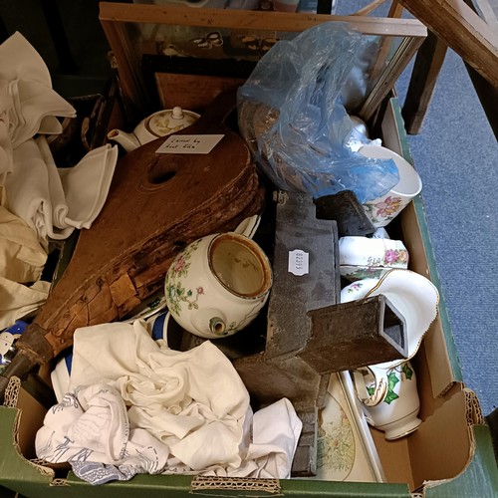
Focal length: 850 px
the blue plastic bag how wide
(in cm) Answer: 21.5 centimeters
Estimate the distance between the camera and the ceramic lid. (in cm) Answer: 124.9 centimeters
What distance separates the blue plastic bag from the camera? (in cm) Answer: 115.8 centimeters
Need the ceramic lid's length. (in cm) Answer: 7.8 centimeters
